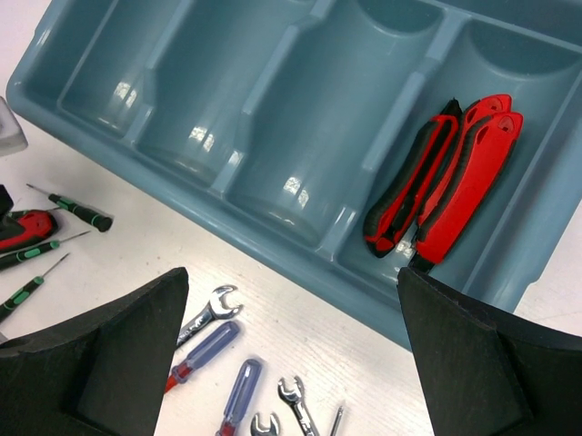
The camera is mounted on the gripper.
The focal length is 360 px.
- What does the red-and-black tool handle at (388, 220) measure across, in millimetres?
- About 32 mm.
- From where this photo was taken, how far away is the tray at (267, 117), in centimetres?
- About 33.9 cm.
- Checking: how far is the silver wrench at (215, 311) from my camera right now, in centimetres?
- About 37.7 cm.
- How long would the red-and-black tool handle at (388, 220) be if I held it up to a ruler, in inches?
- About 6.1 in.
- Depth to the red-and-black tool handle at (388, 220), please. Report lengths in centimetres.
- About 31.5 cm.
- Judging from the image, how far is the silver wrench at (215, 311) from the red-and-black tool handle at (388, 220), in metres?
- About 0.202 m.
